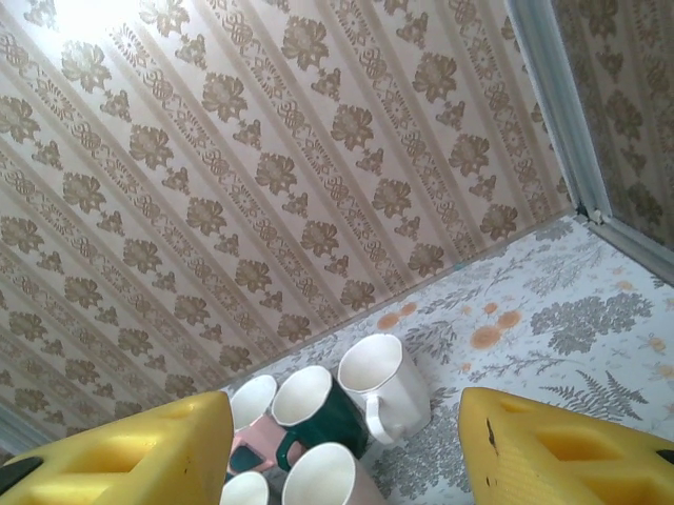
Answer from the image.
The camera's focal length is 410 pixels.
1. Which of the point at (x=461, y=103) and the point at (x=139, y=426) is at the greater distance from the camera?
The point at (x=461, y=103)
2. Give the 3D distance separating the point at (x=535, y=76) and the point at (x=434, y=427).
51.6 centimeters
3. Report the depth value at the point at (x=535, y=76).
60.4 centimeters
4. What's the distance to the point at (x=310, y=26) from the camera position?
56.9 centimeters
5. Distance from camera: which is greater, the point at (x=306, y=57) or the point at (x=434, y=427)?
The point at (x=306, y=57)
6. please estimate depth for the point at (x=175, y=103)
60.5 centimeters
